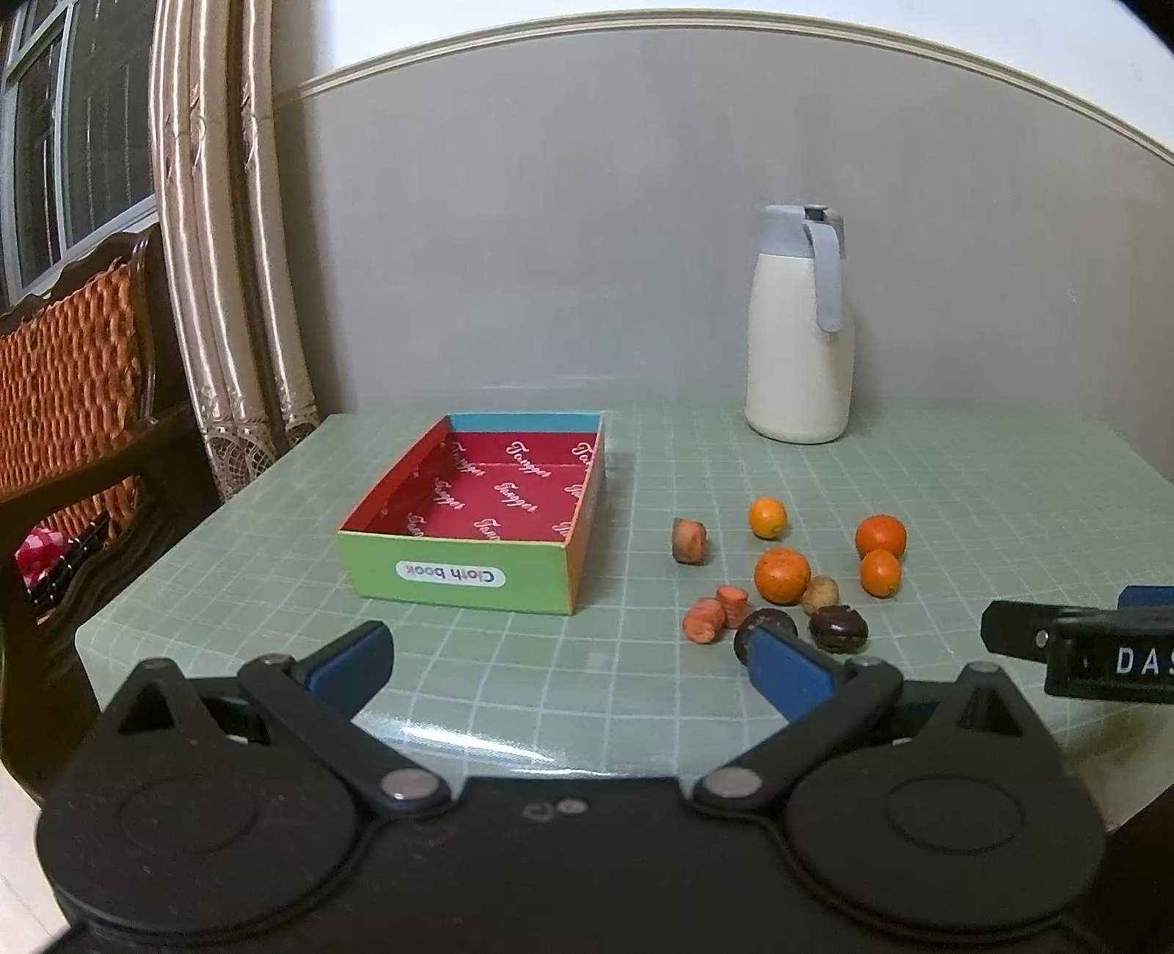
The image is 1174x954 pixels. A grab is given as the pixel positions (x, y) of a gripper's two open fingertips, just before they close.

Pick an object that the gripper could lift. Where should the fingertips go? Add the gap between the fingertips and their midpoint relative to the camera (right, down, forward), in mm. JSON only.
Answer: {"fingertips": [[730, 514], [806, 537]], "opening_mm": 68, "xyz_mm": [154, 24, 422]}

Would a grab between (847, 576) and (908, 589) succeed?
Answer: Yes

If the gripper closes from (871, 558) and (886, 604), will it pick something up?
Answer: No

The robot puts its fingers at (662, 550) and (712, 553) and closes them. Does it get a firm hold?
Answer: Yes

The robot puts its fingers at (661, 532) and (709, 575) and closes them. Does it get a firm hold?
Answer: Yes

